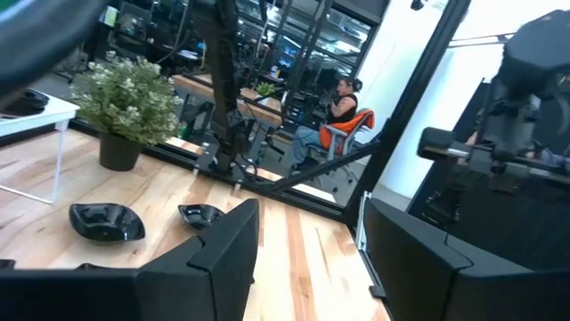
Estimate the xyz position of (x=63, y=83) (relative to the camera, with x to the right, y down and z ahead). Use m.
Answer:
(-2.456, -0.882, 3.138)

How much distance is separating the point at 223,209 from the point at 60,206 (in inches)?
11.02

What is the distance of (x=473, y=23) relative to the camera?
11.383 feet

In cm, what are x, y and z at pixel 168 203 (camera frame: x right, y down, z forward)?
(-22.7, 7.7, 55.3)

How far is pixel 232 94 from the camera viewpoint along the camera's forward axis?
0.611 metres

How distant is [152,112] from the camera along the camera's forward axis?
1.723 feet

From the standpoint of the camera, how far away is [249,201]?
10.3 centimetres

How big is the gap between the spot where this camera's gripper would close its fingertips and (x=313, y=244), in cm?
53.8

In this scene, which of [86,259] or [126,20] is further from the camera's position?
[126,20]

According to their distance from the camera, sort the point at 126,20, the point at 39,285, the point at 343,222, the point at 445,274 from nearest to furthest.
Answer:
the point at 39,285 < the point at 445,274 < the point at 343,222 < the point at 126,20

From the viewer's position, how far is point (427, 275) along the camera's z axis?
0.067m

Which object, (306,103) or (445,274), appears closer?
(445,274)

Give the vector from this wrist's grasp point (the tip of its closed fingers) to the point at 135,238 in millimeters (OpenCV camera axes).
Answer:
(-224, 87, 296)

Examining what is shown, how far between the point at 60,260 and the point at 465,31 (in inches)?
174.21

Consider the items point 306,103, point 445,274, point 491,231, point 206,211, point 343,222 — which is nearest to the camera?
point 445,274

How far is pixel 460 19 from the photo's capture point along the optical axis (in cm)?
63.9

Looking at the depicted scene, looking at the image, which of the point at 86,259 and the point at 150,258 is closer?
the point at 86,259

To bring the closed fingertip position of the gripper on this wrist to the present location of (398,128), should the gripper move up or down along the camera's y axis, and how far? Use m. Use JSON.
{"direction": "up", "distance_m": 0.104}

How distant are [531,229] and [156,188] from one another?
85.56 inches

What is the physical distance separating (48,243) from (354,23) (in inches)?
175.94

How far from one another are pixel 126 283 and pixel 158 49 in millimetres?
4351

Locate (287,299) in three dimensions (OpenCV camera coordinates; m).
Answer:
(0.000, 0.208, 0.441)

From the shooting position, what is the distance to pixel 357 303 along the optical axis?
498 mm

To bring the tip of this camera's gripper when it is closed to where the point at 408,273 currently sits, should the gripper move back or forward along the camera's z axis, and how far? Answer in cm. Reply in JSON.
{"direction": "back", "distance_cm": 3.4}

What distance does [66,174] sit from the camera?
50.9cm

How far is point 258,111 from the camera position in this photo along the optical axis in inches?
82.32

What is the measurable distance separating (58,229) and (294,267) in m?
0.367
